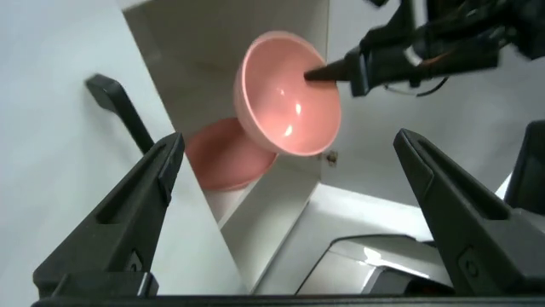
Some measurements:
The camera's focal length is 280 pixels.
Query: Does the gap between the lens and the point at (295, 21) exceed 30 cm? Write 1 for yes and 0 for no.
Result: 1
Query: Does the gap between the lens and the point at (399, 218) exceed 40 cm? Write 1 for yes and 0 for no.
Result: 1
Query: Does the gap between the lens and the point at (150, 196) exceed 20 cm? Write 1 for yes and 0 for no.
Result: 0
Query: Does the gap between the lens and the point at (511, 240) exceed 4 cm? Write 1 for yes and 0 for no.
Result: 1
